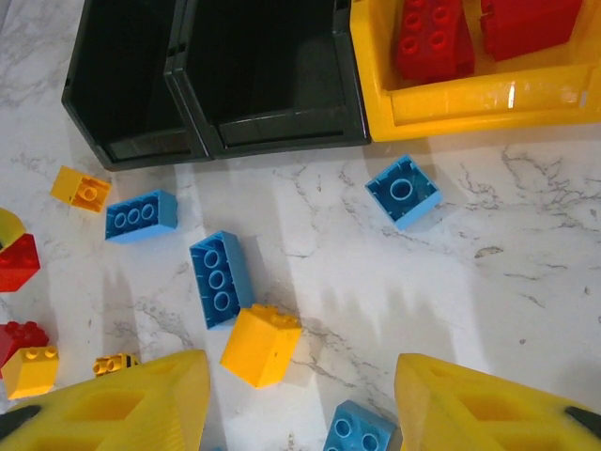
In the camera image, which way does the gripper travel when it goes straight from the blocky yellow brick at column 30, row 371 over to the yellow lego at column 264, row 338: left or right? right
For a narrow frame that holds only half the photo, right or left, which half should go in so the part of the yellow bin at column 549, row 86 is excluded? left
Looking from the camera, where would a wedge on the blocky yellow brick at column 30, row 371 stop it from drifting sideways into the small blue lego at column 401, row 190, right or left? right
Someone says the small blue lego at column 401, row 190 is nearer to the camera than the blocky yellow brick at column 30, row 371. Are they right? yes
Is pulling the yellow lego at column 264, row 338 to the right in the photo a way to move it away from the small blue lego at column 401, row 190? no
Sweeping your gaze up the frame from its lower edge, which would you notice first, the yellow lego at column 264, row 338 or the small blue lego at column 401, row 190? the yellow lego
